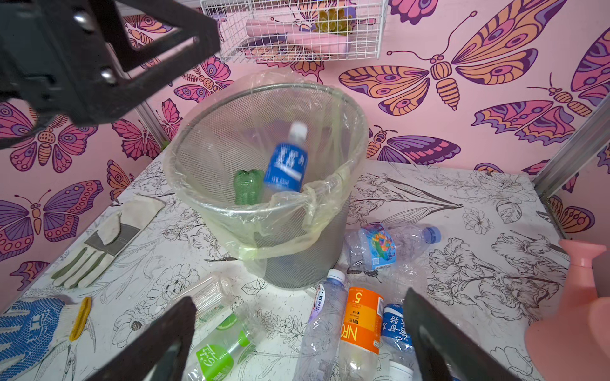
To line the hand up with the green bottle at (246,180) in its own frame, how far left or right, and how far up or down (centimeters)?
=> Left by 10.0 centimeters, down by 7.8 centimeters.
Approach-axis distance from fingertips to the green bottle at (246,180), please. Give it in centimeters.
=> 29.3 centimeters.
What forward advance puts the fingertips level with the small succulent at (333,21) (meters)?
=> 0.334 meters.
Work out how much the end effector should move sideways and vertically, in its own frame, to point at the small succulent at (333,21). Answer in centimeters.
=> Right by 4.9 centimeters, up by 15.2 centimeters.
